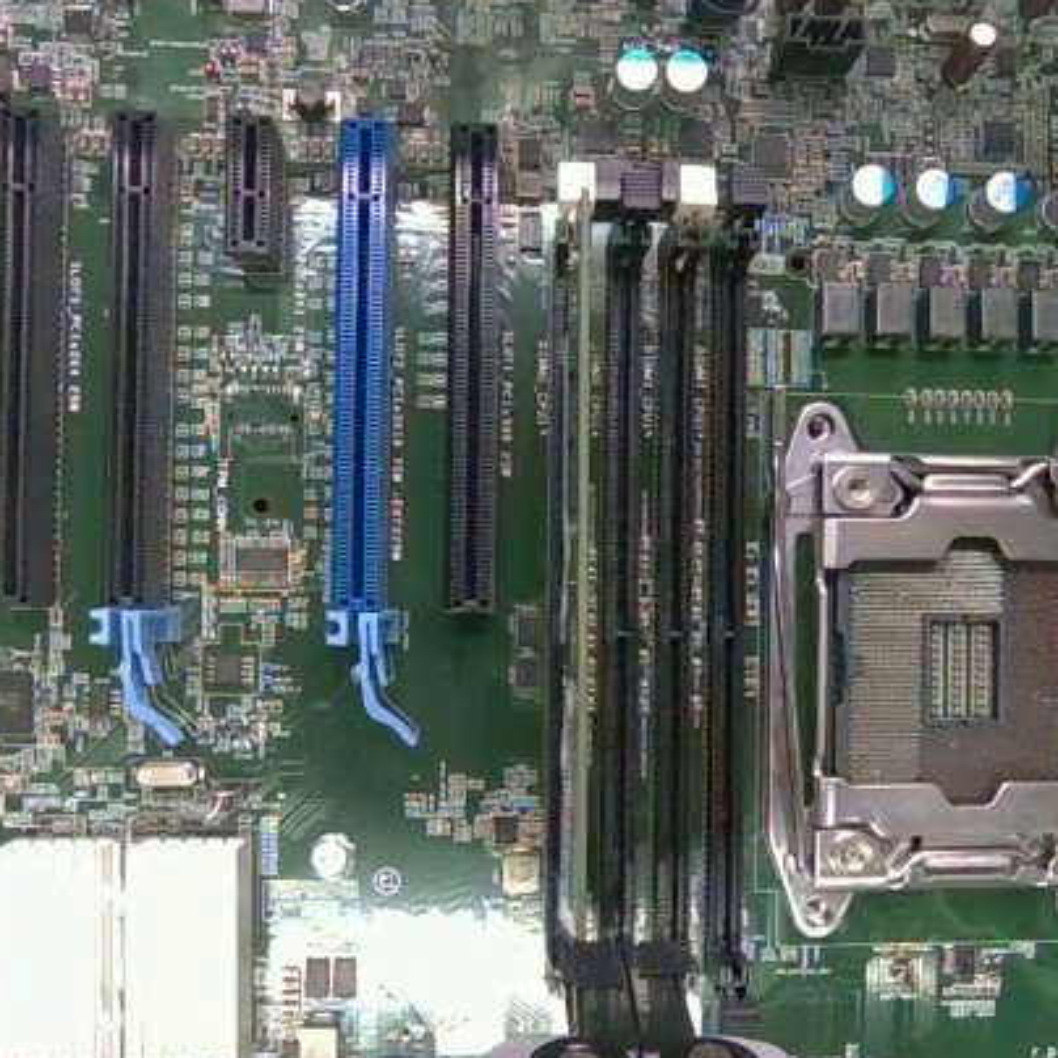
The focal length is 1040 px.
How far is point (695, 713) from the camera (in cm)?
20.0
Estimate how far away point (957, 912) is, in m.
0.203
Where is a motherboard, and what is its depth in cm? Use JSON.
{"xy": [485, 470], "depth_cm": 19.7}
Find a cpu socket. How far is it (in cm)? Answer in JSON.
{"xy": [970, 731], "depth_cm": 20.2}
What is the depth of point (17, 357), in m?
0.190
